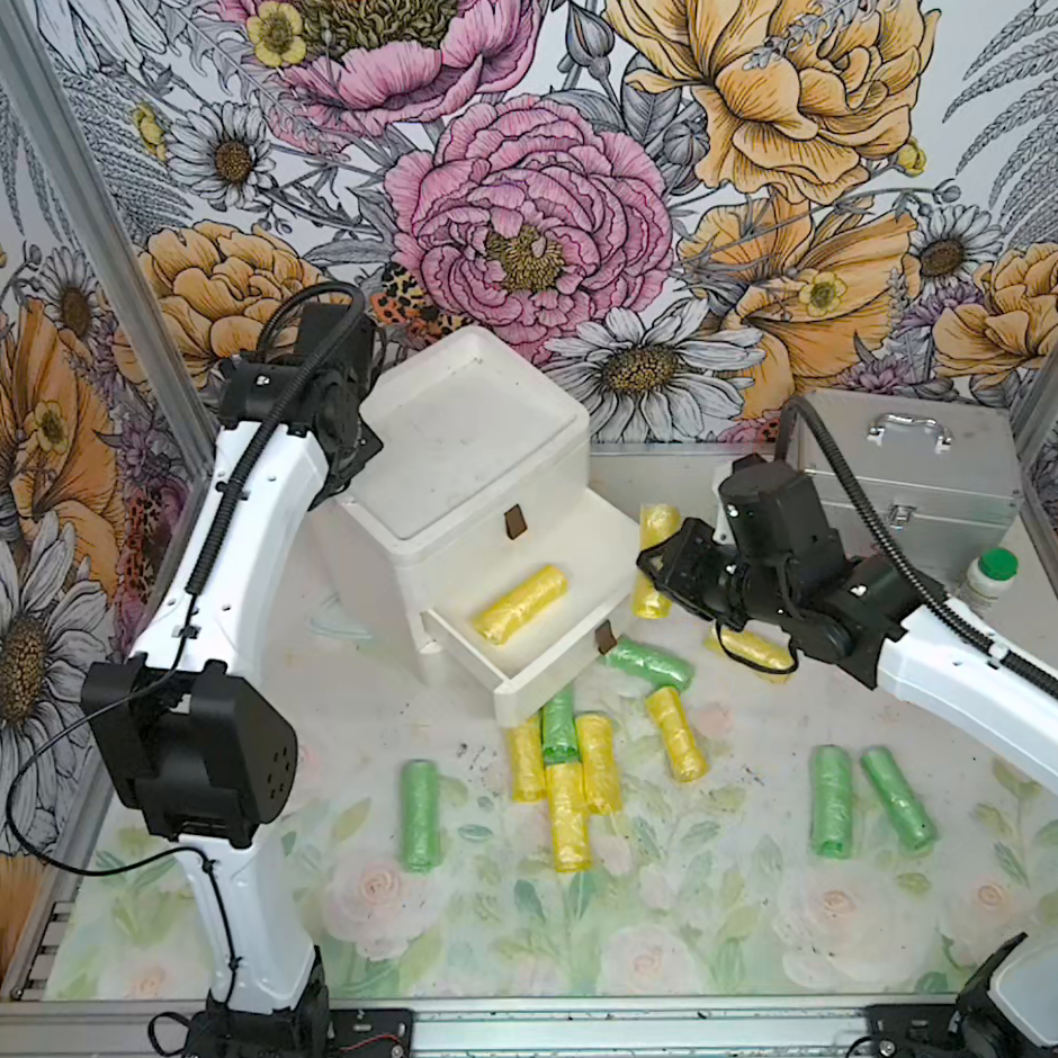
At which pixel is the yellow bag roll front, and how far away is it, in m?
(570, 780), 0.897 m
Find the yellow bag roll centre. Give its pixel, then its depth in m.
(599, 741), 0.928 m
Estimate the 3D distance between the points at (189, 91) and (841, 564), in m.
0.813
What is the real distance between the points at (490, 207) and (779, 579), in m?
0.618
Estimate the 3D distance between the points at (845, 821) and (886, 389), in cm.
62.2
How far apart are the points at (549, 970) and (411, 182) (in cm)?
84.0
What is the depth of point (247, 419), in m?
0.582
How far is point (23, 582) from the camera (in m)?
0.872
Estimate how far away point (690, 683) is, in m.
0.986
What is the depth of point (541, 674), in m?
0.842
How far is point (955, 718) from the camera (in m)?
0.536
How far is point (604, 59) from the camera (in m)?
0.875
